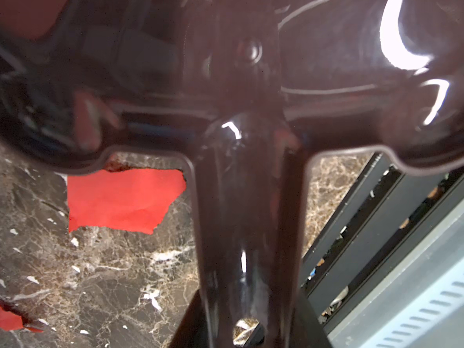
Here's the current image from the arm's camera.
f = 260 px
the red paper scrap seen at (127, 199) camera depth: 0.140 m
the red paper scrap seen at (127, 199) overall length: 0.056 m
